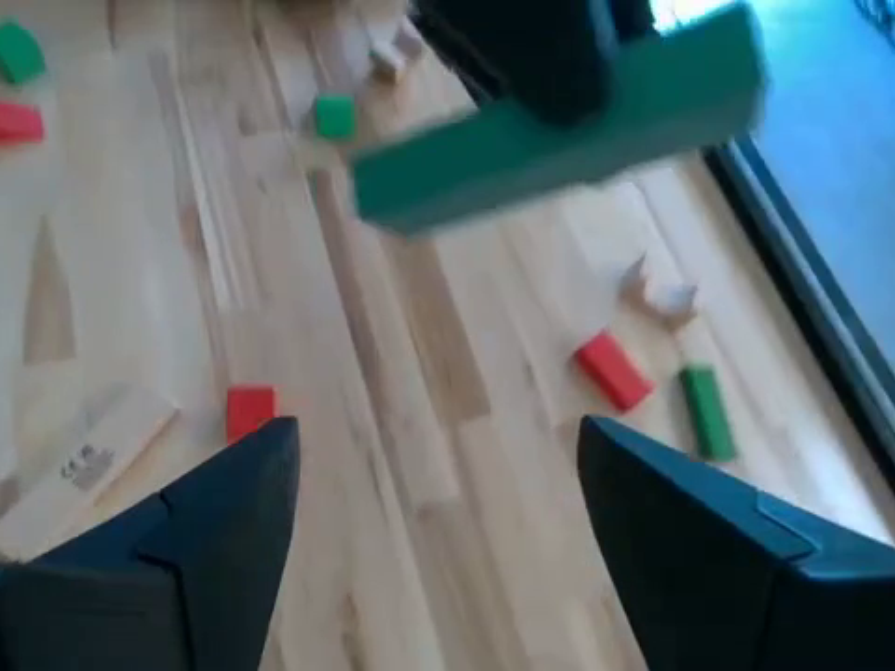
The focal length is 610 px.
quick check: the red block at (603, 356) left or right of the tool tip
right
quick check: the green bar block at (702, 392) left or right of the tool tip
right
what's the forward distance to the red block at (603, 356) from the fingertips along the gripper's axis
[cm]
around 34.1cm
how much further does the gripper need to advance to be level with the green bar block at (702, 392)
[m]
around 0.340m
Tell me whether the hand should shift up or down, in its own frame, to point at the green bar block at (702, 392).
down
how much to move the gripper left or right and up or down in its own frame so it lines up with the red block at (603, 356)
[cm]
15.7cm right, 12.4cm down
